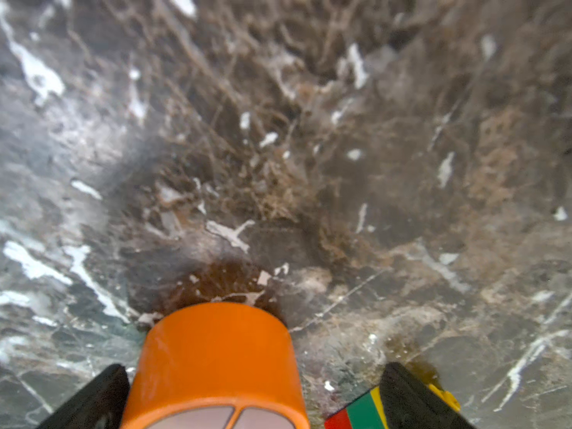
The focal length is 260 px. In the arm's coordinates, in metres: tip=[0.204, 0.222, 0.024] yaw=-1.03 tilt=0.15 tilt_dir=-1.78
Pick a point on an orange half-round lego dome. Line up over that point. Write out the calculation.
Orange half-round lego dome: at (216, 392)
Spot straight below the gripper: (256, 378)
Offset right in the image: about -0.013 m
Offset up in the image: about 0.018 m (measured in the arm's xy plane; from this camera angle, the point appears below the landing spot)
Image right, in the arm's axes = (cos(yaw), sin(yaw)) = (cos(-1.03), sin(-1.03)) = (0.515, -0.857)
Image up, in the arm's axes = (-sin(yaw), cos(yaw)) = (0.857, 0.515)
Move = offset right * image right + offset up * image up = -0.013 * (0.515, -0.857) + 0.018 * (0.857, 0.515) = (0.009, 0.020) m
Target = tip + move = (0.204, 0.222) + (0.009, 0.020) = (0.213, 0.242) m
Length of the move = sqrt(0.009^2 + 0.020^2) = 0.022 m
Lined up before moving (within 0.02 m)? 0.022 >= 0.02, so no
